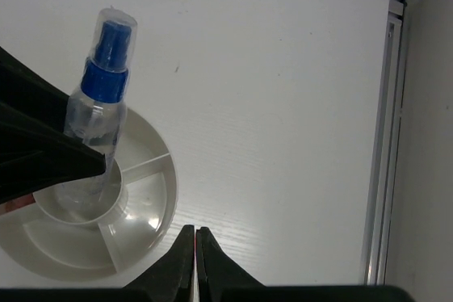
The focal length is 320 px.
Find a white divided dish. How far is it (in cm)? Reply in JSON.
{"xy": [144, 205], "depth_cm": 33.1}
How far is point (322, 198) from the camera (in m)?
0.39
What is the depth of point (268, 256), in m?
0.36
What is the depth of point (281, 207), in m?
0.38
